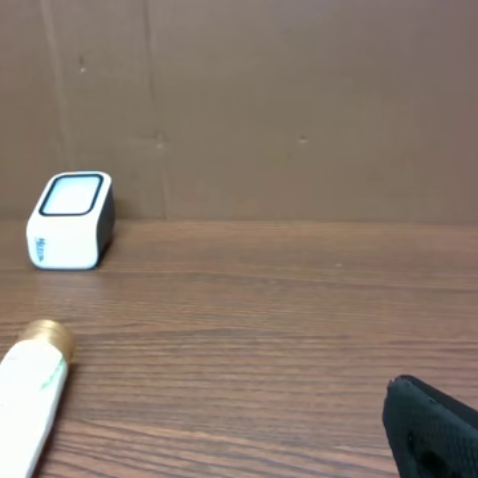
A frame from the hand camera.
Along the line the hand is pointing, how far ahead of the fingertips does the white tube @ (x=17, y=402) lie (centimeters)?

15.0 centimeters forward.

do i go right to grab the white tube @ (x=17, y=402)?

No.

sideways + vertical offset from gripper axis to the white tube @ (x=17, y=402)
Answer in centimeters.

11.4 centimeters left / 15.7 centimeters down.

